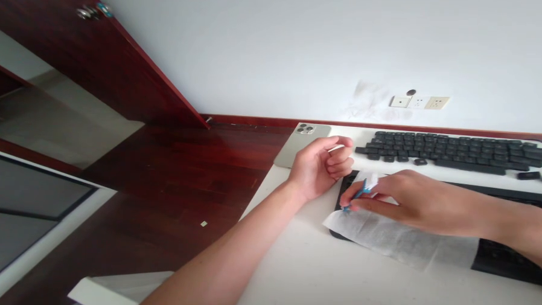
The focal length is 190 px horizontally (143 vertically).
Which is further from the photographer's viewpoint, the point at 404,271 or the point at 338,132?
the point at 338,132

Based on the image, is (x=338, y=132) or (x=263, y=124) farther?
(x=263, y=124)

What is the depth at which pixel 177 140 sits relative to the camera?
1.915 meters

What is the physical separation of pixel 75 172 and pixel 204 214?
5.189 feet

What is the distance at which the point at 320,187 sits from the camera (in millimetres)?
276

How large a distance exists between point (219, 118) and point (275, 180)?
1589mm

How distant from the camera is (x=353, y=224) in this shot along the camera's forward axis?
0.232 meters

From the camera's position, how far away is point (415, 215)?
15.3cm

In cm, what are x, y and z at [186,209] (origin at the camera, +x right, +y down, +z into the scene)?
(-56.4, 50.6, 127.0)

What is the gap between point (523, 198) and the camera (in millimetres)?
199

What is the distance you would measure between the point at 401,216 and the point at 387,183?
46mm

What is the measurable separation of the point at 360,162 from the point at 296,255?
22.8 cm

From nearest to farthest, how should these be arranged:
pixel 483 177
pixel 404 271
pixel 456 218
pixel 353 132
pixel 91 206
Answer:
pixel 456 218 < pixel 404 271 < pixel 483 177 < pixel 353 132 < pixel 91 206

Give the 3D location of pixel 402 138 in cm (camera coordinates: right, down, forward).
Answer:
(25.4, -3.5, 34.1)

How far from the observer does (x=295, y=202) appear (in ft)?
0.864

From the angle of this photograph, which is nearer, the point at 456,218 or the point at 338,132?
the point at 456,218

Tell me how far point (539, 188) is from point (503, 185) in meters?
0.039

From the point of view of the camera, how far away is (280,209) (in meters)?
0.250

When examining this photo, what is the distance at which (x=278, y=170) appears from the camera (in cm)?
36.3

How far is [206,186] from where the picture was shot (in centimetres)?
137.0

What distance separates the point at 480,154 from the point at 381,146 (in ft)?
0.507

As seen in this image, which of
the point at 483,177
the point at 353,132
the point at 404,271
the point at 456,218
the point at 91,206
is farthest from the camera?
the point at 91,206

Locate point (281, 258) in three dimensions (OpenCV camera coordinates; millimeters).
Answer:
(13, 191, 229)
